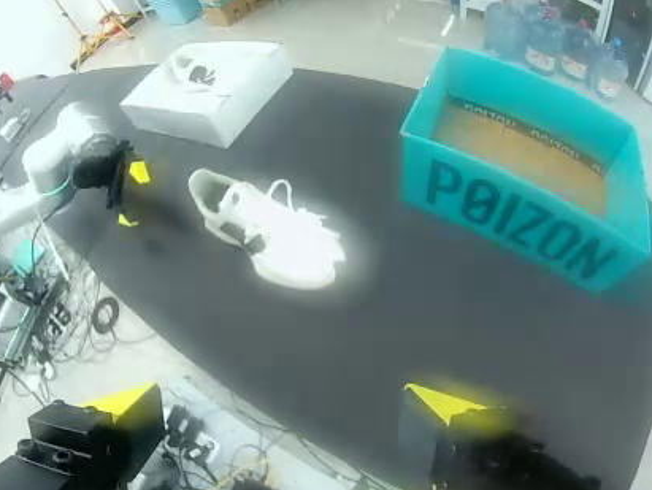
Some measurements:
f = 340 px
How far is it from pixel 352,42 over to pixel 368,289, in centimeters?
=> approximately 229.5 centimetres
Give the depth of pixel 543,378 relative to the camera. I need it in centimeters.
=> approximately 39.4 centimetres
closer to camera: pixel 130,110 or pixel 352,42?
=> pixel 130,110
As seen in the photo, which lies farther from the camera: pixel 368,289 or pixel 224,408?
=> pixel 224,408
